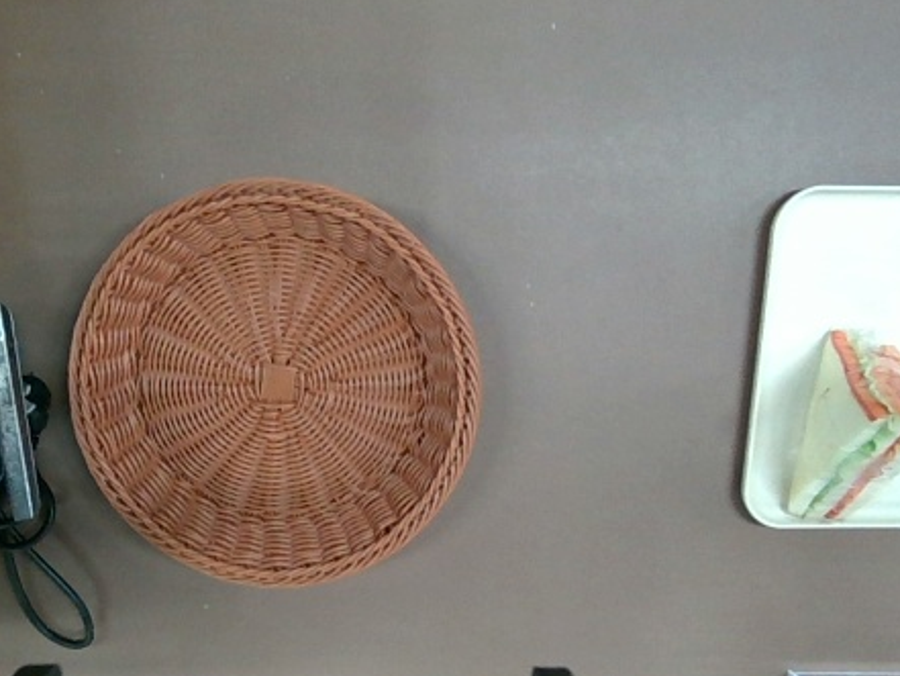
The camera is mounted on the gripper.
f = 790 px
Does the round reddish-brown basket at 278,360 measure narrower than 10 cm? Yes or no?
no
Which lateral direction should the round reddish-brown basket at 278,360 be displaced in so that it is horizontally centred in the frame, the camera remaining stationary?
right
